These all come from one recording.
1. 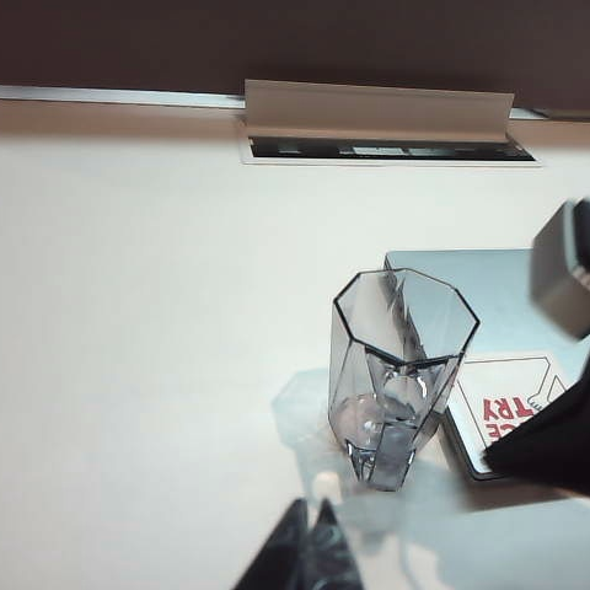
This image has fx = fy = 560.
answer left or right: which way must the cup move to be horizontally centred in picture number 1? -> Left.
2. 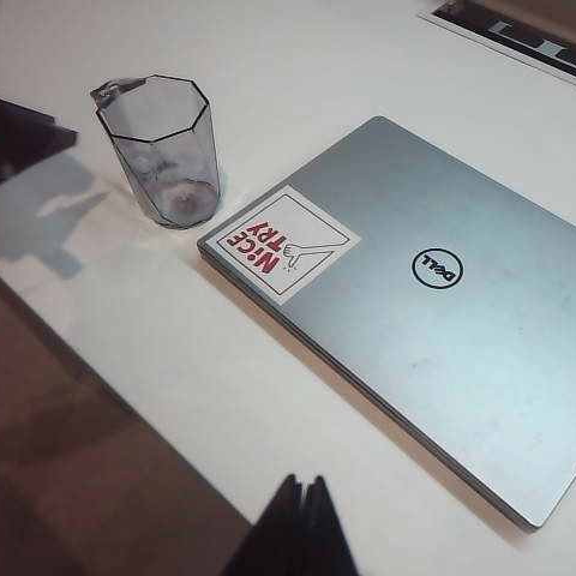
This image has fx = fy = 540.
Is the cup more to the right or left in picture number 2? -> Left.
